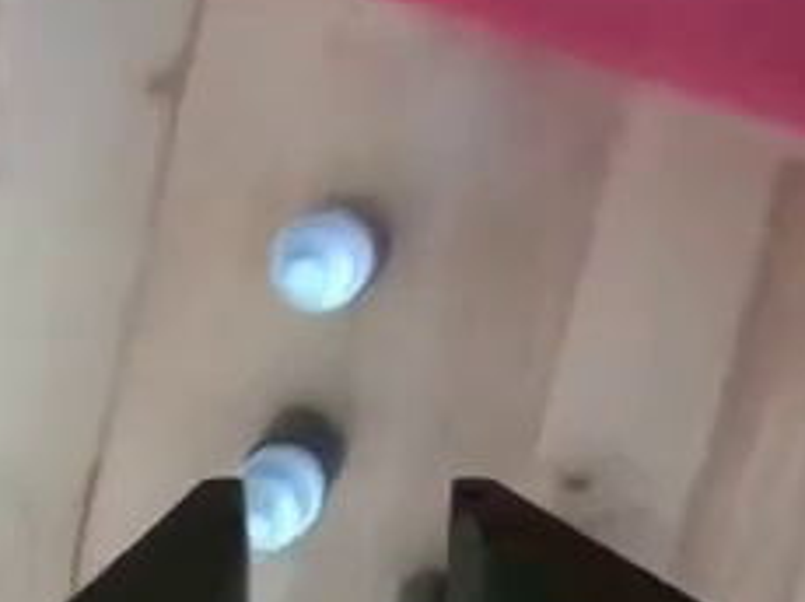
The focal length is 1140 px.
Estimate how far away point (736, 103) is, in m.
0.215
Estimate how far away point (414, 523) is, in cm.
24.6
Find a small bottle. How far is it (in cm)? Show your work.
Location: (323, 246)
Edges: (312, 211), (337, 310)
Size in the image = √((337 - 312)² + (310 - 211)²) = 102 px
Real size ≈ 1.9 cm
Distance = focal length × real size / size in the image = 1140 × 1.9 / 102 = 21.2 cm
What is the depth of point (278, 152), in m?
0.237
